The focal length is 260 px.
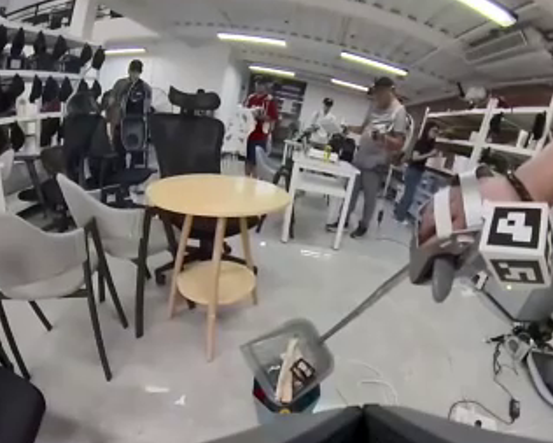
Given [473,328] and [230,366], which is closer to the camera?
[230,366]

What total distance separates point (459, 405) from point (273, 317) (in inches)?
43.68

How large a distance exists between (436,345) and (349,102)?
5.558 meters

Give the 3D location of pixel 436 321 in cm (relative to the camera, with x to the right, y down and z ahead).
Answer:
(109.5, 67.2, 150.6)

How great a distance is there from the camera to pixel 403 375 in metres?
1.059

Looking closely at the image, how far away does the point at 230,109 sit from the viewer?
5854 millimetres

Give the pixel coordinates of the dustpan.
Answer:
[286, 356]

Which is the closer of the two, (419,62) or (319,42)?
(419,62)

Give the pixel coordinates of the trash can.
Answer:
(259, 398)

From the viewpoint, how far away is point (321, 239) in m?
2.646

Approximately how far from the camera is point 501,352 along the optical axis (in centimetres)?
117.9

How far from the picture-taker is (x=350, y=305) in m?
1.623

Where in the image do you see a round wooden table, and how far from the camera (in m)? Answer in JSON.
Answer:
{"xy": [217, 198], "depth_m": 1.040}

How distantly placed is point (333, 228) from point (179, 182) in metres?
2.064

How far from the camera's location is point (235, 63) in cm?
580.7

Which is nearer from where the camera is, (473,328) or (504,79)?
(473,328)

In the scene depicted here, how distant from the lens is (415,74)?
15.448 ft

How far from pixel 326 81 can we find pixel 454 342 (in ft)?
19.025

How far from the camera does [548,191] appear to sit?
21.2cm

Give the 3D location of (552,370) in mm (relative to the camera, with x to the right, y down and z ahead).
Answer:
(1711, 883, 896)
